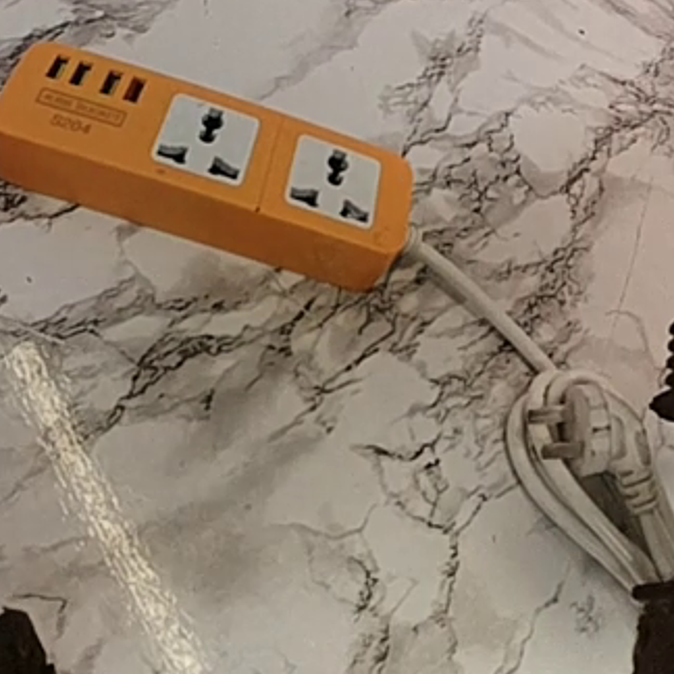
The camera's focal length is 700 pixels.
What's the forward offset of the orange power strip at (165, 152) from the fingertips along the tool axis? 6.9 inches
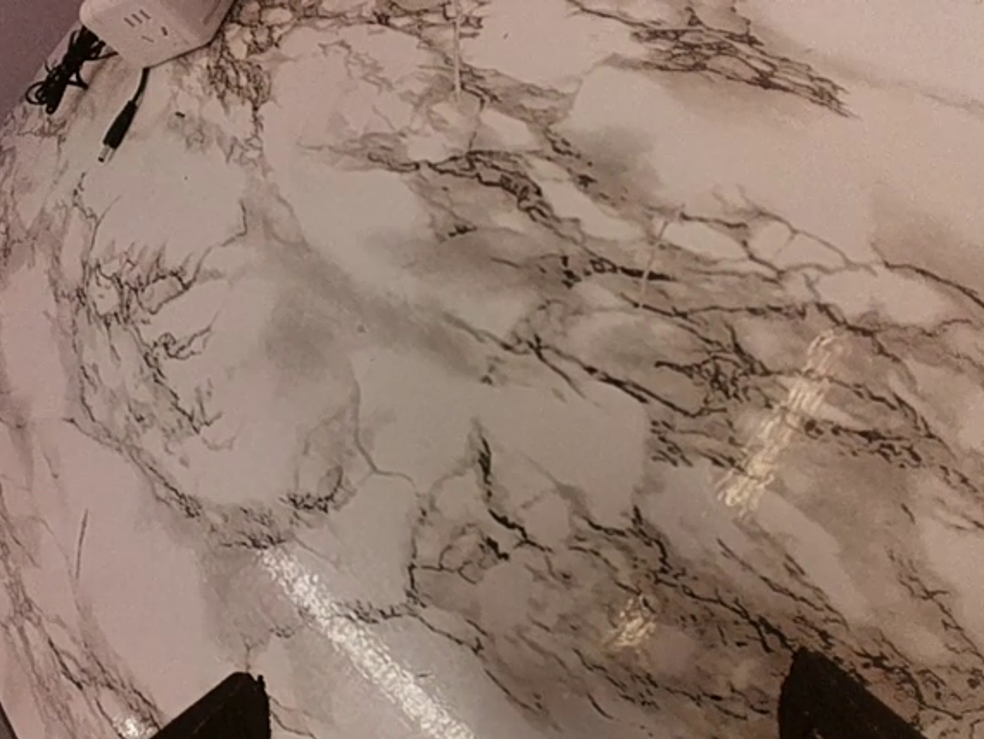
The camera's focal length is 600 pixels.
What's the forward offset of the white adapter at (151, 33) from the fingertips along the tool axis? 8.3 inches
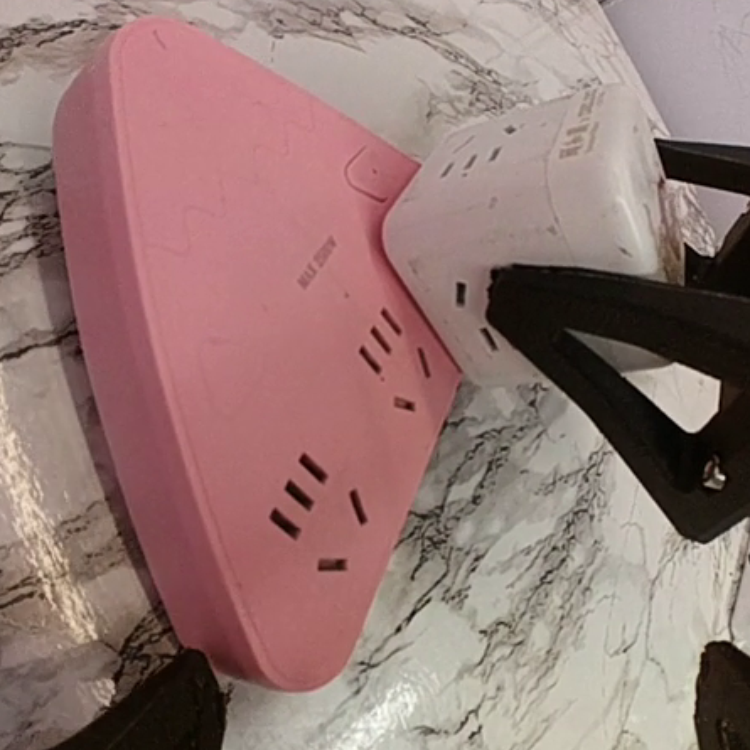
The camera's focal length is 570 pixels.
What's the forward offset of the pink block at (275, 383) from the fingertips along the tool axis? 1.2 inches
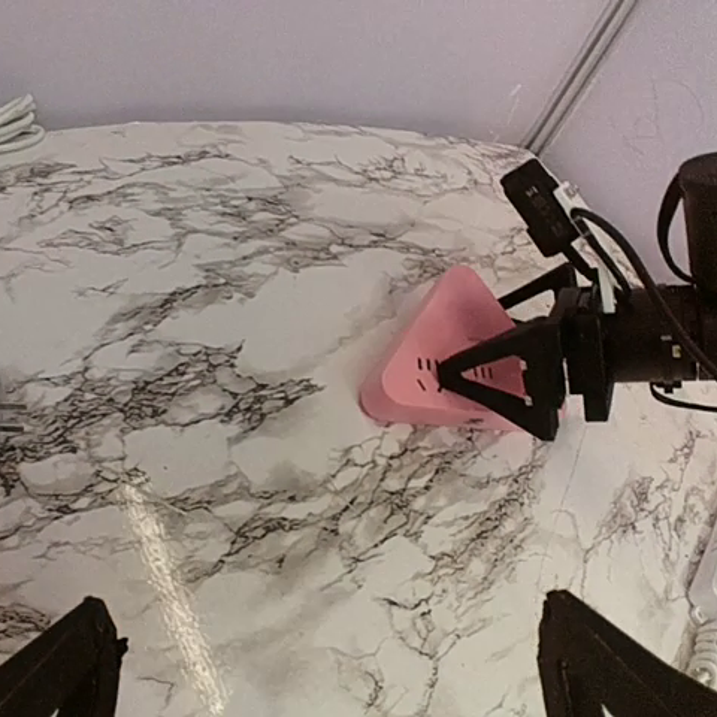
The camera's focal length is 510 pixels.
What's the forward offset of the pink triangular socket block at (460, 314) from the fingertips along the tool axis? 10.0 inches
